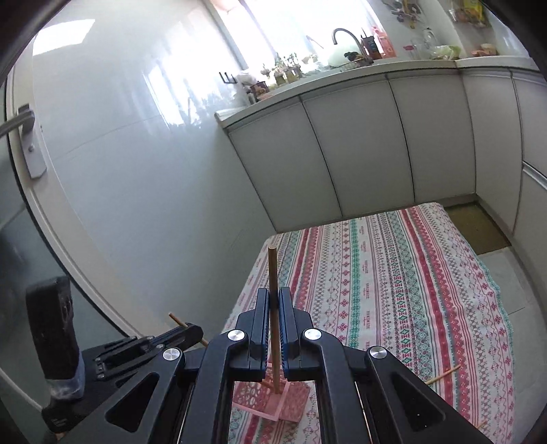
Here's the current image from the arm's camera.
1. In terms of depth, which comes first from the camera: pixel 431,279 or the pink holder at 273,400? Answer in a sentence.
The nearer one is the pink holder at 273,400.
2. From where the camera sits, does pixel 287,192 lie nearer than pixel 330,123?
No
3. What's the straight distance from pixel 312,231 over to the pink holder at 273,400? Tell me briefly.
Around 20 inches.
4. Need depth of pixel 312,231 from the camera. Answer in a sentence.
Its depth is about 26 inches.
